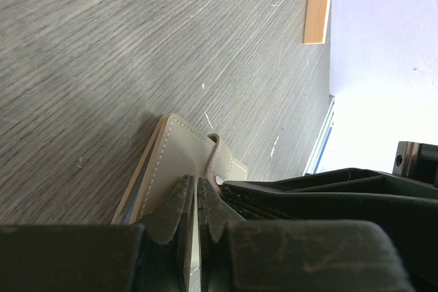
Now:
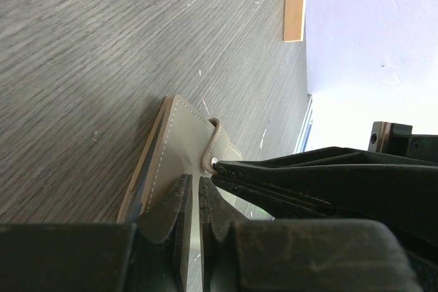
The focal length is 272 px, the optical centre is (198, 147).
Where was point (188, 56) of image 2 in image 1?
[190, 70]
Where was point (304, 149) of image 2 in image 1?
[321, 153]
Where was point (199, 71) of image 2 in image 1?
[202, 85]
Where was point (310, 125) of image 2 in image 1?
[330, 127]
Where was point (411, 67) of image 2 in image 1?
out of view
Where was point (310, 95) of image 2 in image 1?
[332, 96]
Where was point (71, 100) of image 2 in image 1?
[53, 128]
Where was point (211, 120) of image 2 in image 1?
[211, 136]
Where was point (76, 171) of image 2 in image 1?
[57, 199]
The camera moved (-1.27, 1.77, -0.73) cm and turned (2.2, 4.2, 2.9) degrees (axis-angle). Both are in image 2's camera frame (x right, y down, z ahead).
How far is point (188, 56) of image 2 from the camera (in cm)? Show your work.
Match in image 1: (190, 70)
Lens distortion: small
Without the rotation = (190, 70) rotated by (-2.2, -4.2, -2.9) degrees = (167, 82)
Parallax in y = 82 - 56 = 26 px
Pixels from centre = 82 - 147 = -65 px
Depth = (focal length * move down - pixels from centre * move ahead) / parallax = (272 * 1.77 - (-65) * (-0.73)) / 26 = (481.44 - 47.45) / 26 = 433.99 / 26 = 16.7 cm
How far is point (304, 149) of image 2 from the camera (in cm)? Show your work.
Match in image 1: (321, 153)
Lens distortion: small
Without the rotation = (321, 153) rotated by (-2.2, -4.2, -2.9) degrees = (298, 158)
Parallax in y = 158 - 149 = 9 px, too small to triangulate
Depth ≈ 58.8 cm
